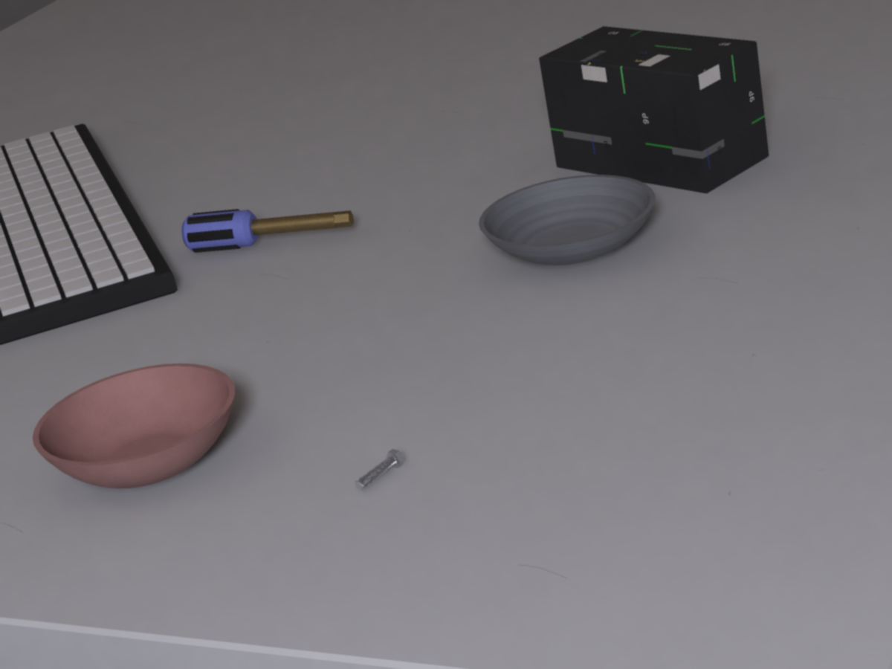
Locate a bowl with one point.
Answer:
(137, 424)

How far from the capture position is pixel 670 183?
1.071 m

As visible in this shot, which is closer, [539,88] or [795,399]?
[795,399]

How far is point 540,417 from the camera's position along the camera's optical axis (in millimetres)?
844

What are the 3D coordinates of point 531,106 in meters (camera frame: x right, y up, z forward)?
(0.061, 0.161, 1.257)

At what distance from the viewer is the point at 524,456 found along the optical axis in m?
0.813

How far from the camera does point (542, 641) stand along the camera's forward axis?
0.683 metres

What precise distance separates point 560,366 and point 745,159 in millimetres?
254

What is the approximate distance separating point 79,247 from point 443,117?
293mm

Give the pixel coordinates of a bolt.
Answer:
(381, 468)

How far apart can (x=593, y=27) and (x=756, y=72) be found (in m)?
0.356

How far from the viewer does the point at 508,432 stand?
836 millimetres

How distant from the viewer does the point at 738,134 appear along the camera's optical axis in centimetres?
106.3

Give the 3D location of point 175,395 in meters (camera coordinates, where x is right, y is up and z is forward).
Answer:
(-0.137, -0.031, 0.901)

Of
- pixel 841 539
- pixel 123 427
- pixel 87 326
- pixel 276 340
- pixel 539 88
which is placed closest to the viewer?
pixel 841 539

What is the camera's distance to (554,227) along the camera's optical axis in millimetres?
1040

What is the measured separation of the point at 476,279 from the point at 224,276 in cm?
16.7

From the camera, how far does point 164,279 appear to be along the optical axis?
1.058 meters

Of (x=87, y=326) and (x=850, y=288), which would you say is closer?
(x=850, y=288)
